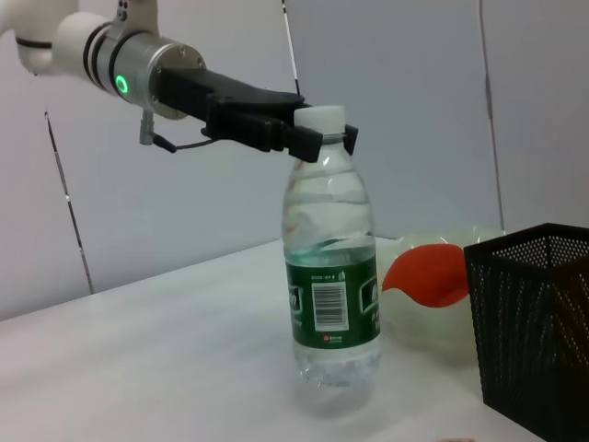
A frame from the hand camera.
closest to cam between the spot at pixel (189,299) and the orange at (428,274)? orange at (428,274)
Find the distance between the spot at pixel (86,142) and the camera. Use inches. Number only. 33.0
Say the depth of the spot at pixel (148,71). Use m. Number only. 0.405
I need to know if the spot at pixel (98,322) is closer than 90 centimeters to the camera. yep
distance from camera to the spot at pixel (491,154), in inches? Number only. 25.9
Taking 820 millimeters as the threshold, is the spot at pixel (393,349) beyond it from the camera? nope
